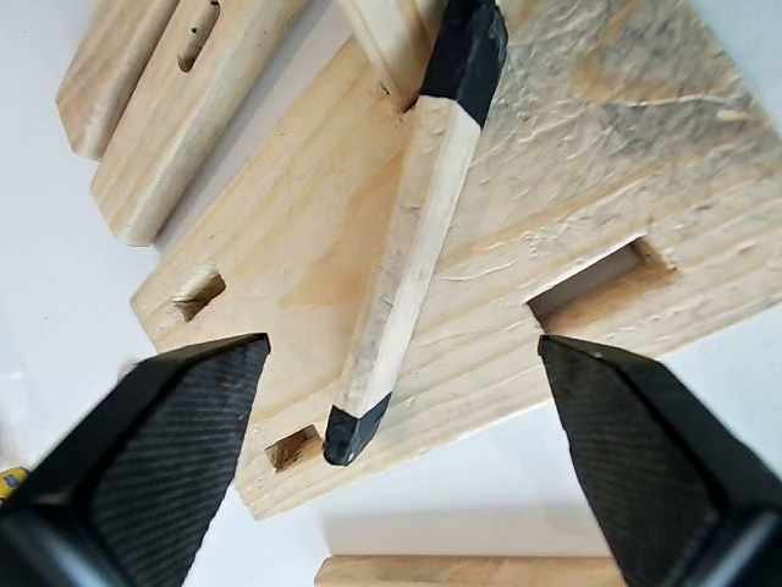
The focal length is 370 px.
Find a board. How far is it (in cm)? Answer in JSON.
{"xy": [628, 149], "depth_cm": 9.4}
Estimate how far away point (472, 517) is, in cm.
16.3
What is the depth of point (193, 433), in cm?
6.5
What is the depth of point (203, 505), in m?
0.07
